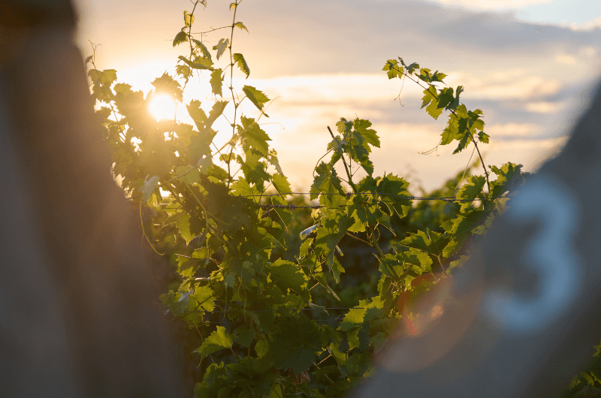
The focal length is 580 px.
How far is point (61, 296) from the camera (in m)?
1.064
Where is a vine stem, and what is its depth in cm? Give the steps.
Pixel: (455, 114)
Opposite edges: (397, 67), (490, 194)
Apparent size = sqrt((490 - 397)^2 + (194 - 67)^2) = 157 px
Actual size ≈ 44.4 cm
Depth = focal length * actual size / apparent size = 580 * 44.4 / 157 = 164.0 cm
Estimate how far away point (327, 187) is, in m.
1.594
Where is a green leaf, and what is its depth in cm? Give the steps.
Pixel: (295, 345)
Opposite edges: (282, 368), (309, 319)
Apparent size = sqrt((309 - 282)^2 + (368 - 319)^2) = 56 px
Actual size ≈ 15.4 cm
Depth = focal length * actual size / apparent size = 580 * 15.4 / 56 = 159.5 cm
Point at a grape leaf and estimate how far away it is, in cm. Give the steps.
Pixel: (215, 342)
Opposite edges: (197, 352), (231, 333)
Apparent size = sqrt((231 - 197)^2 + (352 - 333)^2) = 39 px
Actual size ≈ 11.0 cm
Depth = focal length * actual size / apparent size = 580 * 11.0 / 39 = 163.6 cm
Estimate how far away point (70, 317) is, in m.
1.071
